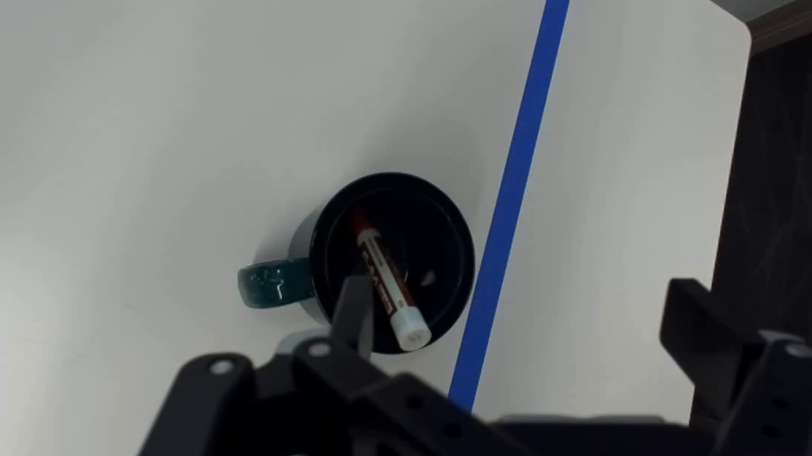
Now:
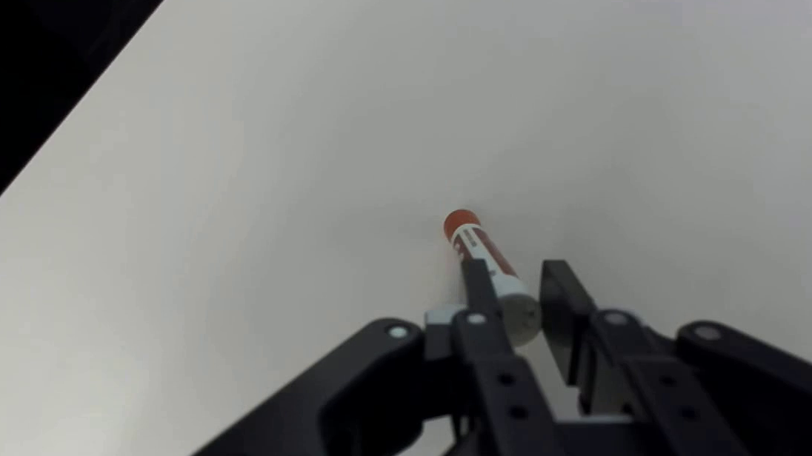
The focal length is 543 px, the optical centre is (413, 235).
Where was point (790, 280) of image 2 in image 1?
[389, 114]
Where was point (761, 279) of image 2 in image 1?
[364, 115]
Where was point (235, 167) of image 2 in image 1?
out of view
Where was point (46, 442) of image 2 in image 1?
out of view
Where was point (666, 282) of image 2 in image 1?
[281, 124]
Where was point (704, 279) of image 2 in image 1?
[316, 119]
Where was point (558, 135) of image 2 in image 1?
[178, 0]
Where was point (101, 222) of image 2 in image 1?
out of view
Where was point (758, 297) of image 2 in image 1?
[360, 129]
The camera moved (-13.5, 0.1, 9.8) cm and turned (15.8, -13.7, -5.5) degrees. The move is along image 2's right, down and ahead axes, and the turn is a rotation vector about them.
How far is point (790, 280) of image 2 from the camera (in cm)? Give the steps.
Same point in image 1: (389, 114)
Lens distortion: small
Without the rotation = (389, 114) rotated by (-15.8, 13.7, 5.5) degrees = (524, 270)
Disparity in x = 524 − 790 = -266 px
Pixels from centre = 524 − 413 = 111 px
Depth = (focal length × move right − pixels from centre × move ahead) / disparity = (543 × (-13.5) − 111 × 9.8) / (-266) = (-7330.5 − 1087.8) / (-266) = -8418.3 / (-266) = 31.6 cm
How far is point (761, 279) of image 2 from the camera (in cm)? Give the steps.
Same point in image 1: (364, 115)
Lens distortion: small
Without the rotation = (364, 115) rotated by (-15.8, 13.7, 5.5) degrees = (499, 269)
Disparity in x = 499 − 761 = -262 px
Pixels from centre = 499 − 413 = 86 px
Depth = (focal length × move right − pixels from centre × move ahead) / disparity = (543 × (-13.5) − 86 × 9.8) / (-262) = (-7330.5 − 842.8) / (-262) = -8173.3 / (-262) = 31.2 cm
